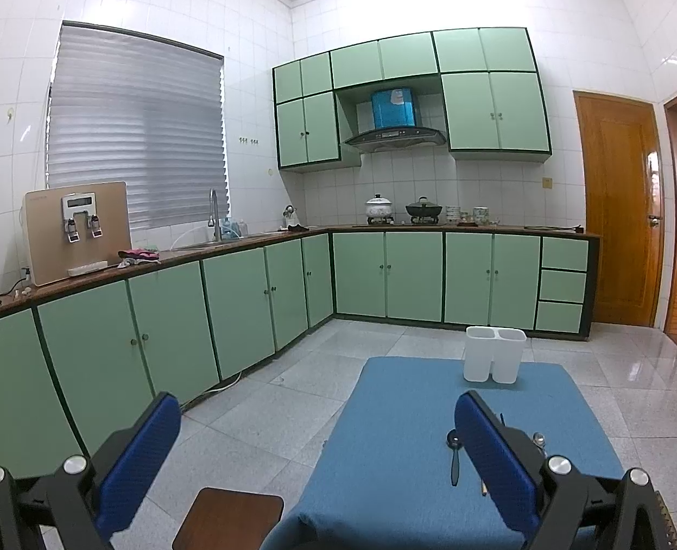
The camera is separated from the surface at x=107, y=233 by 131 centimeters.
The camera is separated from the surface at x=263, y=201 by 284 centimeters.
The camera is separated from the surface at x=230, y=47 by 232 centimeters.
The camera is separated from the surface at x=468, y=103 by 215 centimeters.
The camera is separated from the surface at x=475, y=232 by 226 centimeters.
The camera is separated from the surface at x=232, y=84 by 239 centimeters.
